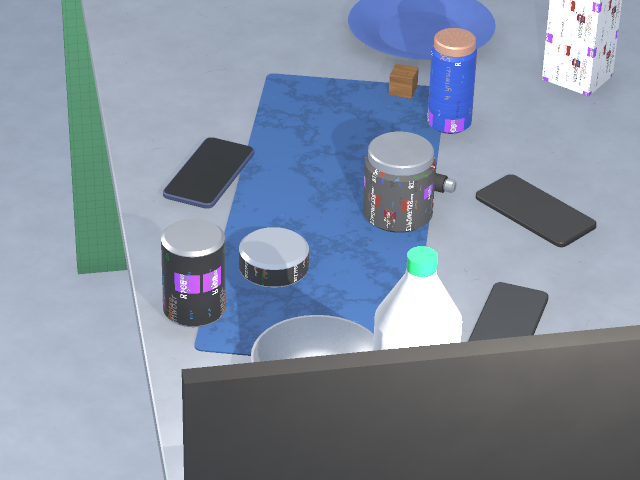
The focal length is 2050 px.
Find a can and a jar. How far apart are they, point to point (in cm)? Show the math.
Can: at (273, 257), depth: about 246.6 cm
Jar: at (399, 182), depth: about 252.2 cm
Difference across the image: about 17.9 cm
Depth difference = 252.2 - 246.6 = 5.6 cm
Distance = sqrt(difference across the image^2 + depth difference^2) = sqrt(17.9^2 + 5.6^2) = 18.8 cm
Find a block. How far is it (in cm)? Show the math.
Position in the image: (403, 81)
Edges: (401, 96), (406, 65)
Span in the image = sqrt((406 - 401)^2 + (96 - 65)^2) = 31 px
Physical span: about 4.3 cm
Distance from the camera = focal length * physical span / span in the image = 2050 * 4.3 / 31 = 284.4 cm
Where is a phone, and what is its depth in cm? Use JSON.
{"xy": [536, 210], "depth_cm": 260.9}
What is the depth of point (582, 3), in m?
2.78
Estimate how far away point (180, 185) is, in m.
2.63
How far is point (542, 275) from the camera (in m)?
2.51
